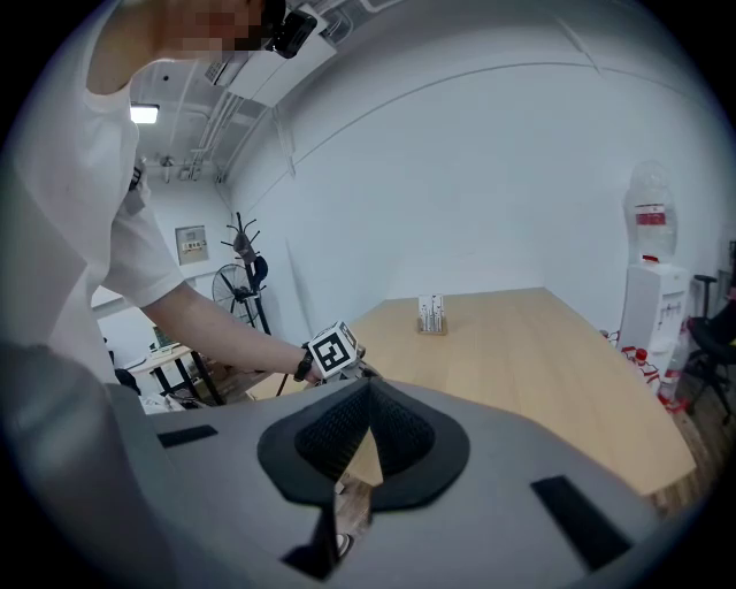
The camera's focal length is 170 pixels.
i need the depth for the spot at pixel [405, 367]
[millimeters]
457 millimeters from the camera.
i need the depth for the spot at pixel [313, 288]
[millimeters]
1652 millimeters from the camera.
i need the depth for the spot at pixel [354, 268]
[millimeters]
1340 millimeters from the camera.
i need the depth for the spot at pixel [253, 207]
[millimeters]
1902 millimeters from the camera.
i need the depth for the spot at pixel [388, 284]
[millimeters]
1232 millimeters from the camera.
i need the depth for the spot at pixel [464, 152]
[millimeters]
758 millimeters from the camera.
